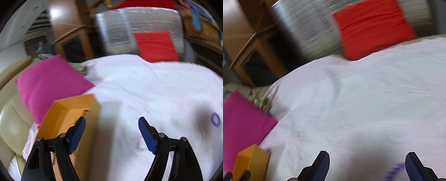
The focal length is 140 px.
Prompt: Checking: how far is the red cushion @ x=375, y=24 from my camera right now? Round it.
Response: 70 centimetres

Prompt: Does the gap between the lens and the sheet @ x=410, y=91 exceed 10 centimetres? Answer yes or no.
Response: yes

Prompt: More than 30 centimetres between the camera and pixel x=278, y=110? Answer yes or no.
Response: yes

